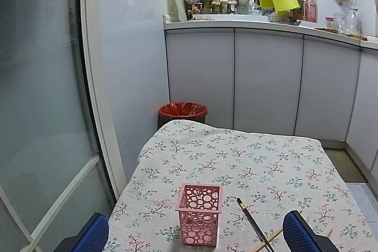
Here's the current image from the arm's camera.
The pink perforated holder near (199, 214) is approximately 7 cm in width.
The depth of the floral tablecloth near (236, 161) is 65 cm.
